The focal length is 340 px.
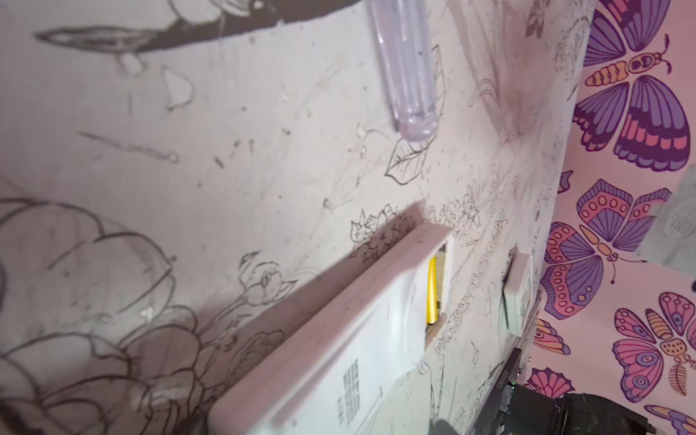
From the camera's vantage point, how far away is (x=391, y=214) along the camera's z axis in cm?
16.2

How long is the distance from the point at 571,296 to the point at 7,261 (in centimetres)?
84.4

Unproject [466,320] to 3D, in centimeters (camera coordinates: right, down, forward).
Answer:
(9.9, 8.4, 30.3)

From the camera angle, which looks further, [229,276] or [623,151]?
[623,151]

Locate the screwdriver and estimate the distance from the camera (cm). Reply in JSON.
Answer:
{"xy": [404, 49], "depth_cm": 14.3}

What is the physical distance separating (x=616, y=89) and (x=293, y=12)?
2.352 feet

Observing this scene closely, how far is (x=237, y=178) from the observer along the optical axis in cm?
8.9

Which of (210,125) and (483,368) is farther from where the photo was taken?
(483,368)

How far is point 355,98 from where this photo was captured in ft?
0.41

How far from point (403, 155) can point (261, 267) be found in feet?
0.29

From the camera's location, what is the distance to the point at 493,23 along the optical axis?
0.23 m

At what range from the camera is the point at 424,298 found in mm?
159

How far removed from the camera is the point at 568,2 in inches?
16.18

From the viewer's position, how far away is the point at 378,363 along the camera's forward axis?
0.14 m

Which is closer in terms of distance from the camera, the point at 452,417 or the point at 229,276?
the point at 229,276

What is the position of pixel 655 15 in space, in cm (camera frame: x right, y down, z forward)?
(46.2, -28.2, 59.5)

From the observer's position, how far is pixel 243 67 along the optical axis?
0.09 meters

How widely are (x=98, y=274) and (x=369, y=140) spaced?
0.328 feet
